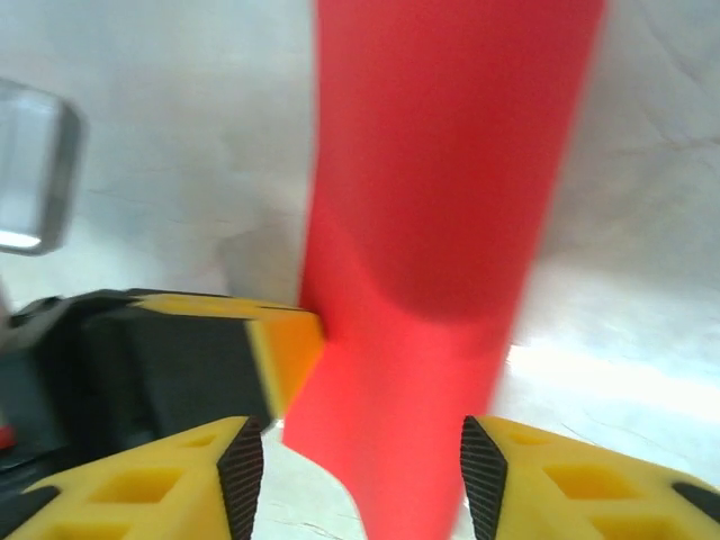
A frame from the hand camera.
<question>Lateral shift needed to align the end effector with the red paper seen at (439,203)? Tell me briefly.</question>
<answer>It comes to 2.4 cm right.</answer>
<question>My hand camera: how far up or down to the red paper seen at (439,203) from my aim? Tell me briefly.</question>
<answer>Just 3.1 cm up.</answer>
